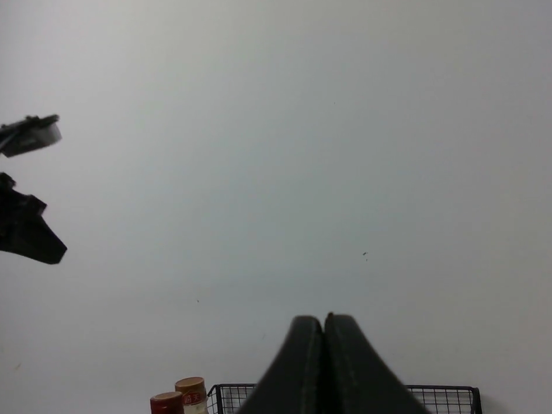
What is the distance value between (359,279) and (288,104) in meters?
0.245

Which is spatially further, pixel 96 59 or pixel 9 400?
pixel 9 400

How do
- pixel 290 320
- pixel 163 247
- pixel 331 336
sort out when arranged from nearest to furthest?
pixel 331 336, pixel 290 320, pixel 163 247

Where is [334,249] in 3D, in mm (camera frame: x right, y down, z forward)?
(75, 54, 670)

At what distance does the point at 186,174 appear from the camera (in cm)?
77.8

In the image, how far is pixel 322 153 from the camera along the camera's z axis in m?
0.674

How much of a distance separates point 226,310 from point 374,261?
0.235 m

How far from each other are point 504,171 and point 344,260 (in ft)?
0.708

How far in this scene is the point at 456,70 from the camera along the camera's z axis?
1.944ft

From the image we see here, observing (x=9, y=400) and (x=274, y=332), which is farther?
(x=9, y=400)

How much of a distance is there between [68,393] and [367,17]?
0.758m

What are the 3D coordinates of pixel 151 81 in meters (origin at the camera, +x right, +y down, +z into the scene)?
(-0.183, -0.185, 0.800)

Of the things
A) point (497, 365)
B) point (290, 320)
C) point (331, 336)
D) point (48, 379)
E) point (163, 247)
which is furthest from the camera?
point (48, 379)

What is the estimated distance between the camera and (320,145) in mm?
675

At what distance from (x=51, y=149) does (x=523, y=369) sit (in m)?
0.778

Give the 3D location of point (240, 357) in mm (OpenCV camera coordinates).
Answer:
(-49, 213, 749)

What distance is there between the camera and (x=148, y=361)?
0.827 metres

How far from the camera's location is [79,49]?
0.865 metres

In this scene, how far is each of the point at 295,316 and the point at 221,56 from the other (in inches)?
14.55

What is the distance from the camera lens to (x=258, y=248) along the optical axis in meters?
0.726

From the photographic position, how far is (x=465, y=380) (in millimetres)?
595

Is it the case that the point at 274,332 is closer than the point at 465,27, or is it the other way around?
the point at 465,27

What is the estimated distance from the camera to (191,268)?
78.0 centimetres
